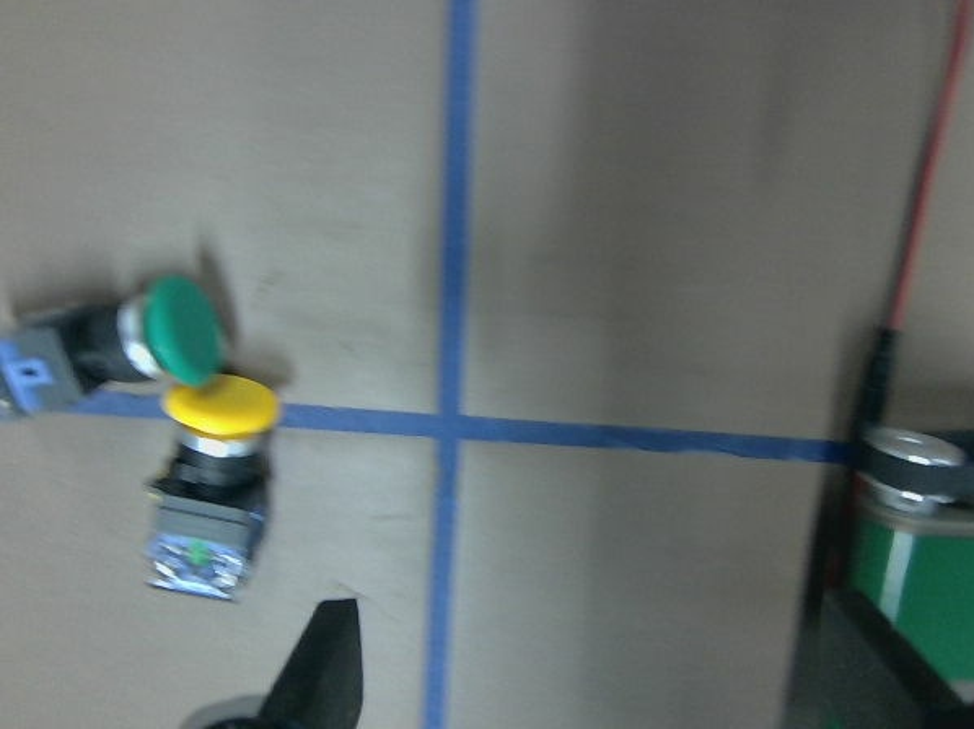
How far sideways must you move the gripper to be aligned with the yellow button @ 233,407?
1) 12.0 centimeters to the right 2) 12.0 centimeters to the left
2)
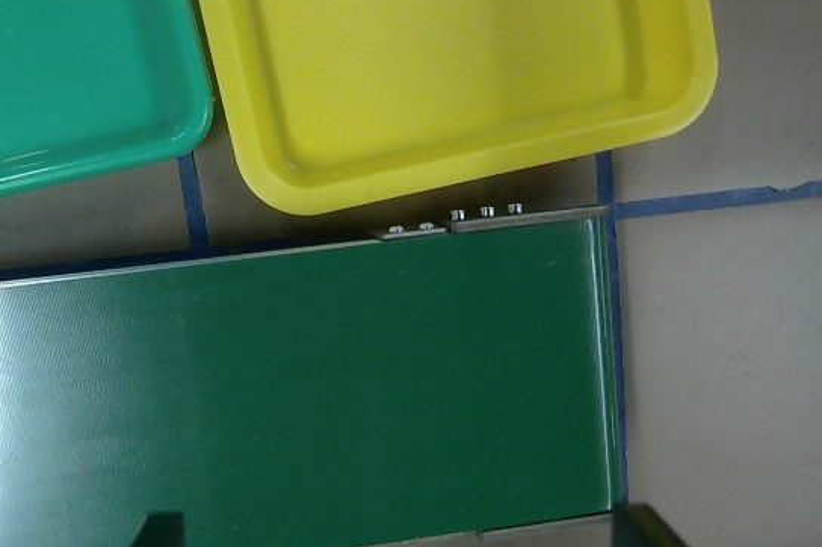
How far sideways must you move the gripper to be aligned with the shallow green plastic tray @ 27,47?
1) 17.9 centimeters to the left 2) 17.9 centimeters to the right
1)
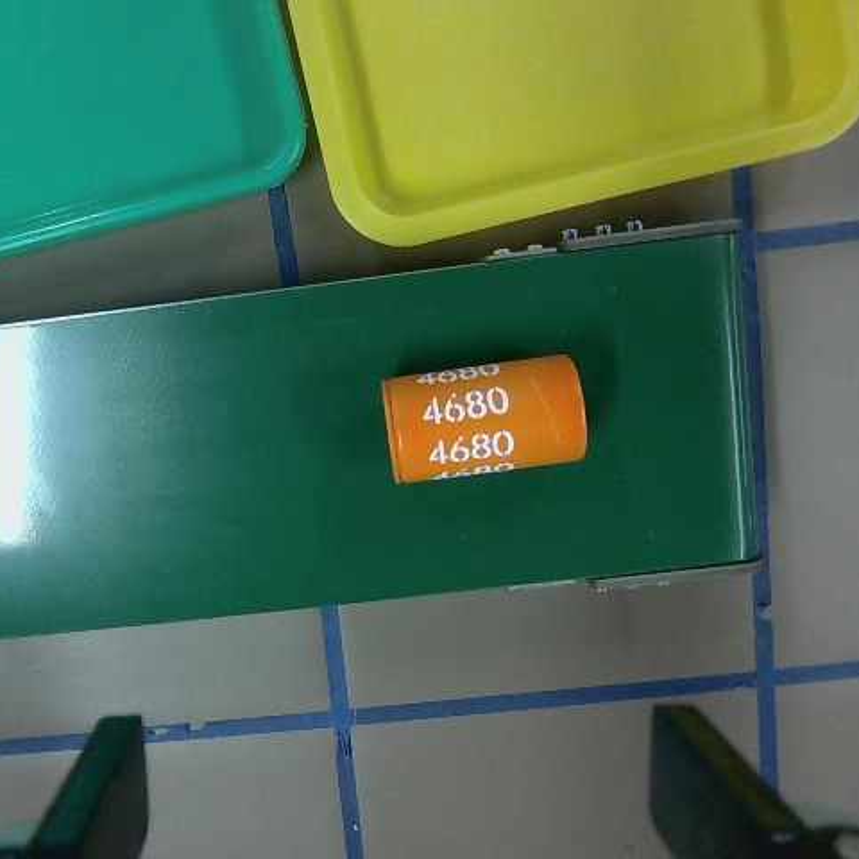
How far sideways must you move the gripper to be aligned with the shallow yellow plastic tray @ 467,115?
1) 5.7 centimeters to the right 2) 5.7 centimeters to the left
1)
